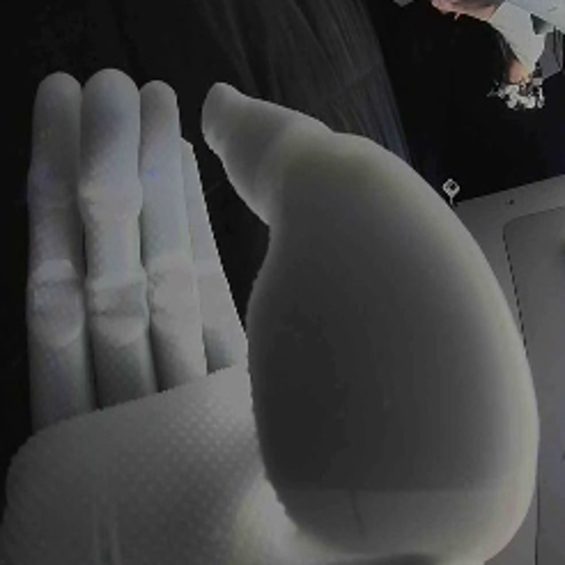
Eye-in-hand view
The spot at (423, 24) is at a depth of 2.07 m.
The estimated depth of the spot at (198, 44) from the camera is 0.68 m.
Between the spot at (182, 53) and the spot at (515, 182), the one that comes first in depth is the spot at (182, 53).
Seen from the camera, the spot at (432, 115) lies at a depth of 2.39 m.
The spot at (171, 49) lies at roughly 0.60 m from the camera.
